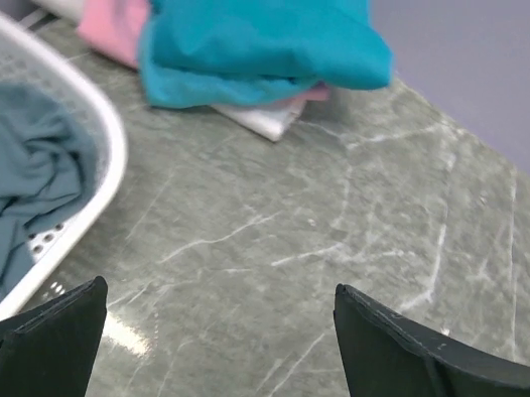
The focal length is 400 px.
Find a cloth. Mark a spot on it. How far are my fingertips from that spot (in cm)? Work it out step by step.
Where the fingertips would meet: at (219, 291), depth: about 14.9 cm
Cloth: at (247, 52), depth: about 33.5 cm
Forward = object depth - fingertip depth = 33.5 - 14.9 = 18.6 cm
Right of the fingertips: about 1.6 cm
Down from the fingertips: about -18.1 cm
Distance = sqrt(forward^2 + right^2 + down^2) = sqrt(18.6^2 + 1.6^2 + (-18.1)^2) = 26.0 cm
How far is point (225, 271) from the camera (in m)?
0.35
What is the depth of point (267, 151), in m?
0.41
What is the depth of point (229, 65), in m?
0.34
